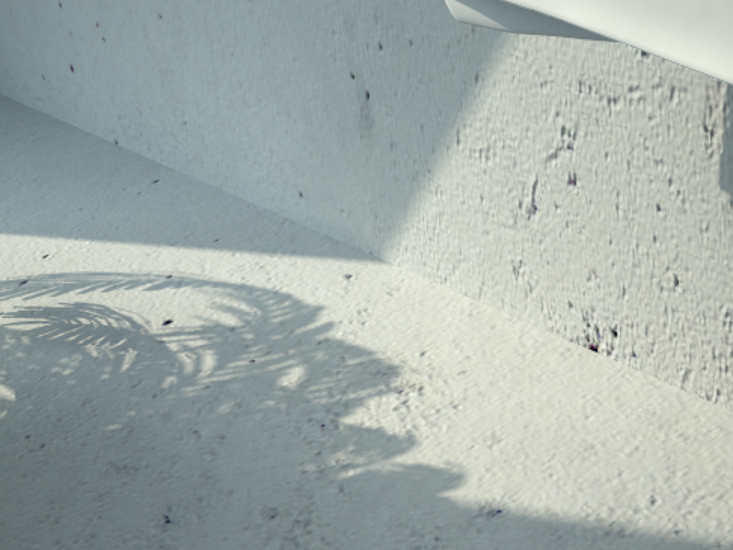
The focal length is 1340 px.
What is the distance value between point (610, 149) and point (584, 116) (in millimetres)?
41

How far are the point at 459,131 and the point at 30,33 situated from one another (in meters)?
1.02

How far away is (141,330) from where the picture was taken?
5.46ft

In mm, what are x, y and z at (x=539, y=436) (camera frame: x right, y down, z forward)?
(177, 166, 1371)

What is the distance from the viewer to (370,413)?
1.45 m

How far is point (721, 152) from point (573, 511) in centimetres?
36

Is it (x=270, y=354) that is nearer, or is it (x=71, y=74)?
(x=270, y=354)

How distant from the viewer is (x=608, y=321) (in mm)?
1441

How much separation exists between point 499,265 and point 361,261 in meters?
0.25

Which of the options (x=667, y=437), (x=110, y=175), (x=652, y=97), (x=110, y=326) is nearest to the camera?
(x=652, y=97)

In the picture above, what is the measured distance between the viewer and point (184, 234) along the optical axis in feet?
6.13

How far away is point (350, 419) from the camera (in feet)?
4.73

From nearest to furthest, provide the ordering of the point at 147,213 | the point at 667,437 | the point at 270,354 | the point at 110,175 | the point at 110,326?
the point at 667,437 → the point at 270,354 → the point at 110,326 → the point at 147,213 → the point at 110,175

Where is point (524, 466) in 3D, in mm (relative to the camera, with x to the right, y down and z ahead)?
(157, 191, 1332)

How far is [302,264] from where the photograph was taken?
5.73 ft

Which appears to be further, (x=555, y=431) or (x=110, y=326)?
(x=110, y=326)

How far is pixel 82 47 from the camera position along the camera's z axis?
6.91 feet

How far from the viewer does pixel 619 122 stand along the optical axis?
1.30 metres

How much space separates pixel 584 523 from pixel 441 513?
14 centimetres

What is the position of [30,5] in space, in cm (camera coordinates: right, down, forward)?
(-55, -44, 218)

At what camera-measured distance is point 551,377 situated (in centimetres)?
145

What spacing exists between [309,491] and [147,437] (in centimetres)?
23

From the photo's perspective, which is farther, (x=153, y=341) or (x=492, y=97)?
(x=153, y=341)
